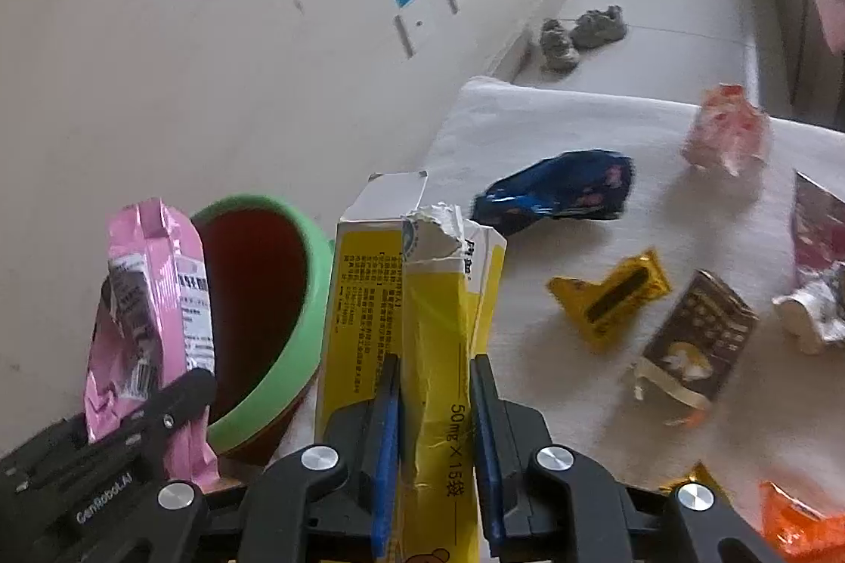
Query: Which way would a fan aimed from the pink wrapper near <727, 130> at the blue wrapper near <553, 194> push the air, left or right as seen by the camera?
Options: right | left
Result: left
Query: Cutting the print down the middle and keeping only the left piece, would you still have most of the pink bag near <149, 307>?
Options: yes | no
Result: yes
